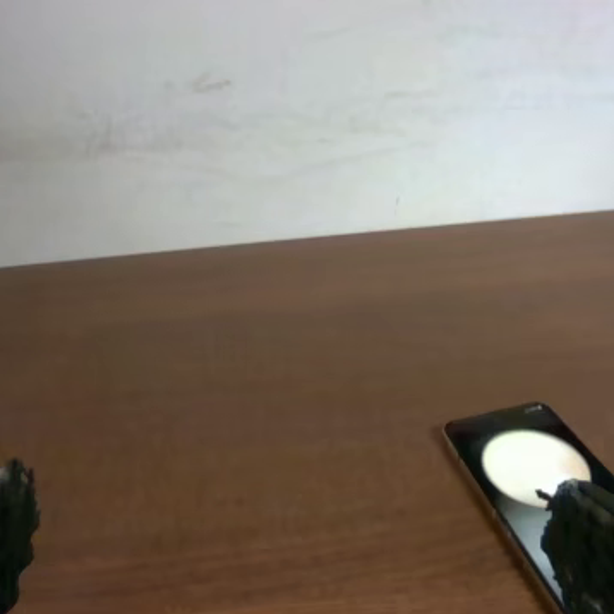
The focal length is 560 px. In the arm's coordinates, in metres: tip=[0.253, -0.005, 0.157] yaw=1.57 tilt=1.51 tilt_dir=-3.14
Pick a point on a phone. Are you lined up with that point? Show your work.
Phone: pixel (510, 439)
Going straight down, the gripper lands: below the picture
Error right in the picture ≈ 0.110 m
Error up in the picture ≈ 0.183 m
Picture right, in the arm's axes = (cos(yaw), sin(yaw)) = (cos(1.57), sin(1.57)) = (0.001, 1.000)
Picture up, in the arm's axes = (-sin(yaw), cos(yaw)) = (-1.000, 0.001)
Move = error right × picture right + error up × picture up = 0.110 × (0.001, 1.000) + 0.183 × (-1.000, 0.001) = (-0.183, 0.110) m
New position = tip + move = (0.253, -0.005) + (-0.183, 0.110) = (0.070, 0.105) m
Length of the move = √((-0.183)² + 0.110²) = 0.214 m
Lined up (within 0.02 m)? 0.214 ≥ 0.02, so no
